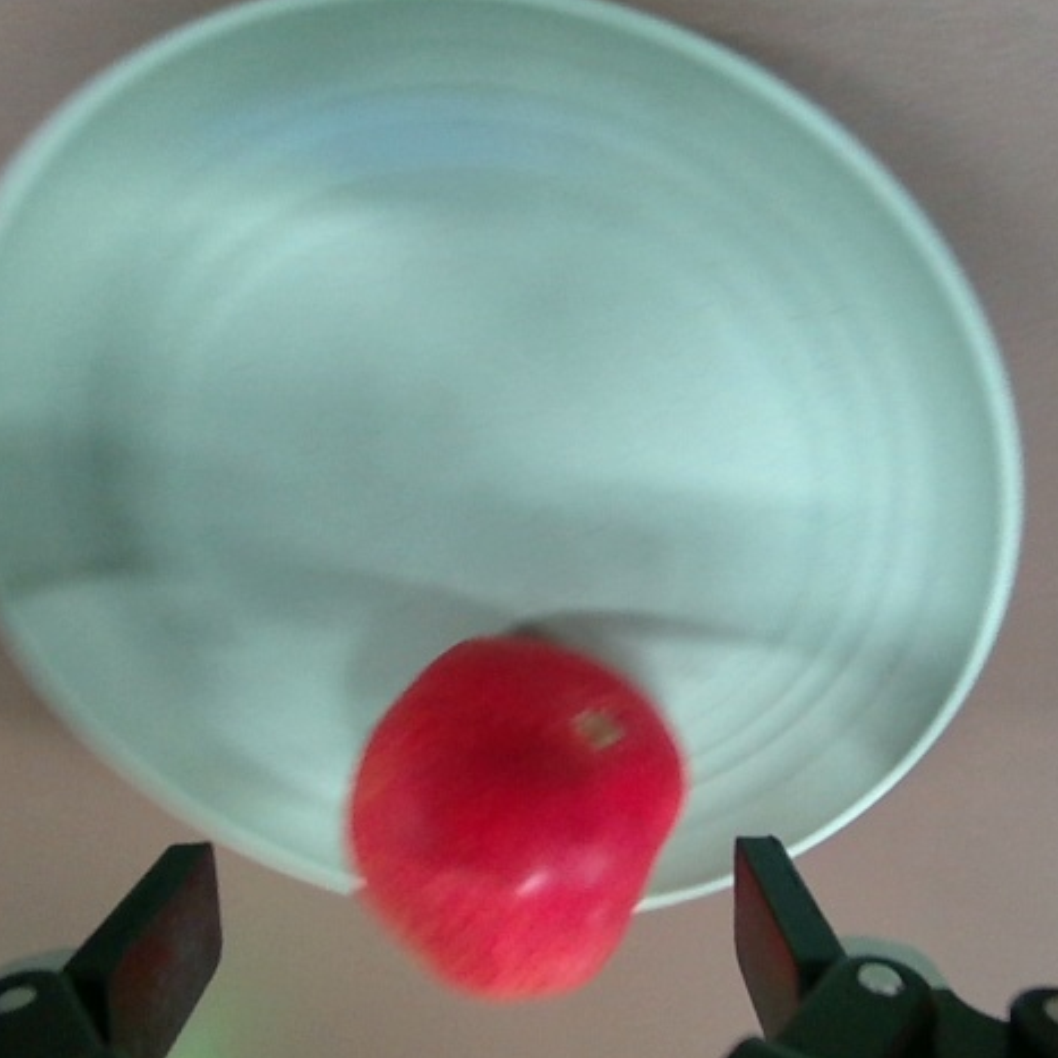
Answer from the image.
> What's the minimum gripper opening that fits around the red pomegranate?
approx. 2.4 inches
> What depth does the camera see the red pomegranate at?
approx. 6.3 inches
